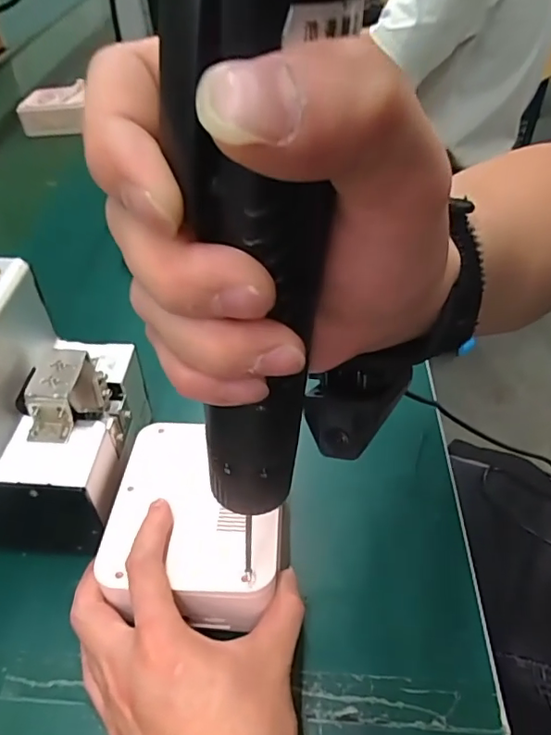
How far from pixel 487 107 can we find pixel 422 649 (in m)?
1.064

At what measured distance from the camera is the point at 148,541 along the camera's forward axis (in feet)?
0.855

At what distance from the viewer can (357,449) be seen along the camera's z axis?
226 mm

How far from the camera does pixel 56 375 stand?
310 millimetres

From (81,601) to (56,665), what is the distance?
0.058 metres

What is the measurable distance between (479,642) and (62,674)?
24.0cm

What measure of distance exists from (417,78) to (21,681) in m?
1.026

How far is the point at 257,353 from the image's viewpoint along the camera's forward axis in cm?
14.1

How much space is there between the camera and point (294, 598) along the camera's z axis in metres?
0.273

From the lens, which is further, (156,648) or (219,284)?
(156,648)

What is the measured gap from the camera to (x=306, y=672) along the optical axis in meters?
0.281

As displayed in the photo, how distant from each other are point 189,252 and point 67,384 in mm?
213

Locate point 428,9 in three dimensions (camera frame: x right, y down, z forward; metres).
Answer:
(0.212, -0.498, 0.841)

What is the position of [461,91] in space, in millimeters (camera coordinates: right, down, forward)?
(329, -482, 1049)

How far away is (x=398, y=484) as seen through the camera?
373 mm

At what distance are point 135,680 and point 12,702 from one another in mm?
105

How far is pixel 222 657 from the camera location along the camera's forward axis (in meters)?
0.228

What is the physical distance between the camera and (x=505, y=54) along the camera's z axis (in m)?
1.030

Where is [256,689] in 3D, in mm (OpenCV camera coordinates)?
(-9, 147, 222)
